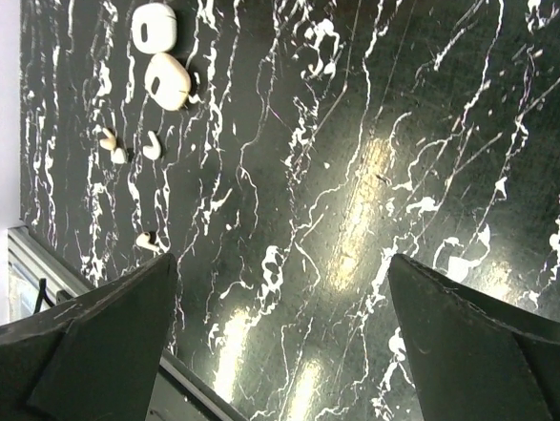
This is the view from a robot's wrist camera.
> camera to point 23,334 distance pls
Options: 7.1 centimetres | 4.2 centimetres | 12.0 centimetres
7.1 centimetres
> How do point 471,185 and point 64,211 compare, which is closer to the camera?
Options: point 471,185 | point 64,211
point 471,185
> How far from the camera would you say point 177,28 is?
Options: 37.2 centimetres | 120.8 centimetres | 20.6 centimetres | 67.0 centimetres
37.2 centimetres
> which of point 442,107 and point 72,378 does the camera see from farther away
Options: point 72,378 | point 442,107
point 442,107
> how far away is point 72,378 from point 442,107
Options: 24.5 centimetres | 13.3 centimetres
24.5 centimetres
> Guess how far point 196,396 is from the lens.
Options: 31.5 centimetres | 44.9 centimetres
44.9 centimetres
